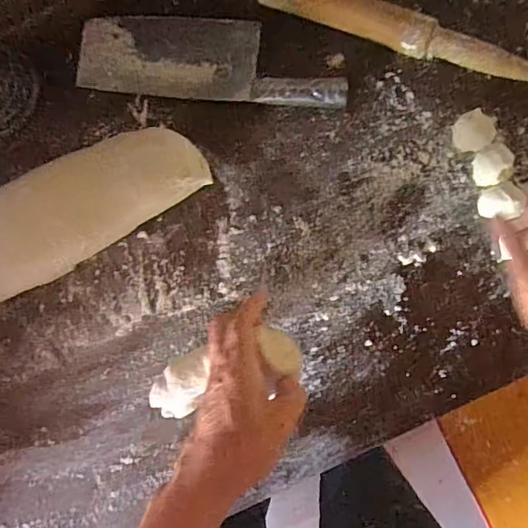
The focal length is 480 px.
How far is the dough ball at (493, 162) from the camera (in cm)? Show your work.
Opposite edges: (493, 142), (493, 185)
Real span: about 4.5 cm
Span in the image = 185 - 142 = 43 px
Distance = focal length * real span / span in the image = 480 * 4.5 / 43 = 50.2 cm
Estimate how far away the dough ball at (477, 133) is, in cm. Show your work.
Opposite edges: (451, 130), (497, 130)
Real span: about 4.8 cm
Span in the image = 497 - 451 = 46 px
Distance = focal length * real span / span in the image = 480 * 4.8 / 46 = 50.1 cm
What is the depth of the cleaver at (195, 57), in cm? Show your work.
Opposite edges: (78, 60), (346, 79)
Real span: about 28.7 cm
Span in the image = sqrt((346 - 78)^2 + (79 - 60)^2) = 269 px
Distance = focal length * real span / span in the image = 480 * 28.7 / 269 = 51.2 cm
